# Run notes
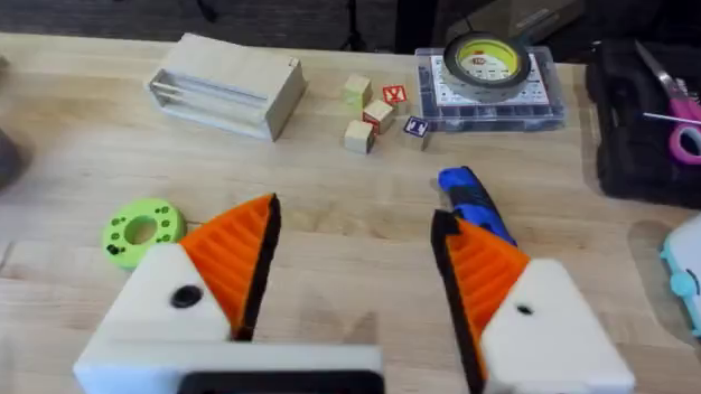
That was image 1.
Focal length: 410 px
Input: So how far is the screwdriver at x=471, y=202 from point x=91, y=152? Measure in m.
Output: 0.505
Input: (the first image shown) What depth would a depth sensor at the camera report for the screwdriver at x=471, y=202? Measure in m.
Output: 0.464
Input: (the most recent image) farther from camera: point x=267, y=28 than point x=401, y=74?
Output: yes
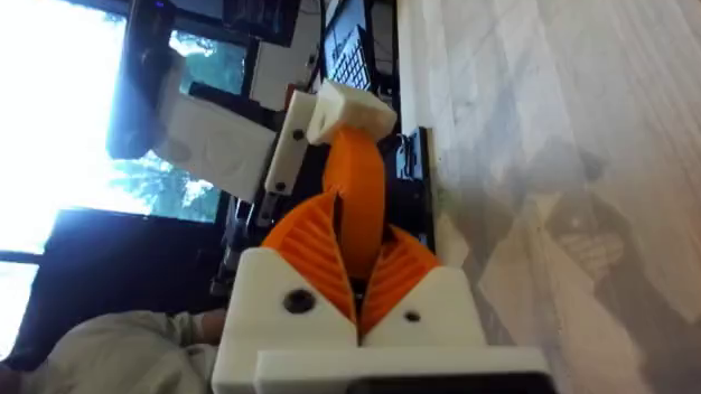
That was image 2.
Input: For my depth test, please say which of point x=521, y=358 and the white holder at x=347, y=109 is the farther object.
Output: white holder at x=347, y=109
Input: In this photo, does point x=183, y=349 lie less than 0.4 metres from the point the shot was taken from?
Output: no
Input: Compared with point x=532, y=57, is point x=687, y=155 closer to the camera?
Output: yes
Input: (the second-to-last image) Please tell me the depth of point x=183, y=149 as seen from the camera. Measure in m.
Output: 0.558
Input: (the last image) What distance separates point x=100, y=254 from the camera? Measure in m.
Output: 1.542
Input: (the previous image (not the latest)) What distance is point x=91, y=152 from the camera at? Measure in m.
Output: 0.559
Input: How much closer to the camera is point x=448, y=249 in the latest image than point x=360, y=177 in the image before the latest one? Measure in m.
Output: 0.123
